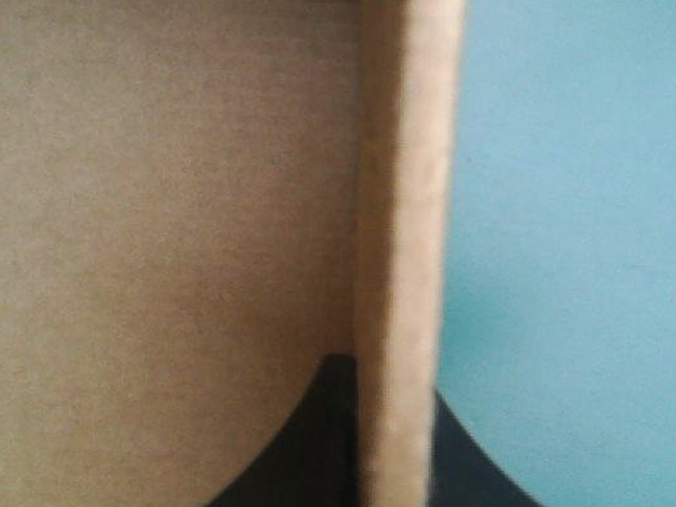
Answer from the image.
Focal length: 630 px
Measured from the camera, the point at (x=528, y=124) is 16.2 cm away.
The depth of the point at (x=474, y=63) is 16.0 cm.
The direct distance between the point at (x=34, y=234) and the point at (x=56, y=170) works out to 1.7 cm.
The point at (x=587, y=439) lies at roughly 17.3 cm from the camera.
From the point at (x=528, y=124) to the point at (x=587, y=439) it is 8.7 cm.
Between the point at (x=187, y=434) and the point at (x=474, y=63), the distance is 11.9 cm.
